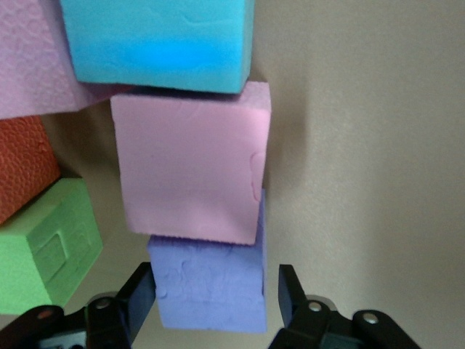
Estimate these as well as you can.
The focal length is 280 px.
By how much, and which way, is the pink block seen at (193, 170) off to the side of the gripper?
0.6 cm left.
How long is a straight line from the fingertips to the light blue block seen at (156, 39)?
~13.1 cm.
Gripper-to-purple block seen at (207, 306) alignment offset, please.
0.4 cm left, 0.5 cm down.
Identify whether the end effector should move up or down in the wrist image to point at the pink block seen at (193, 170).
Up.
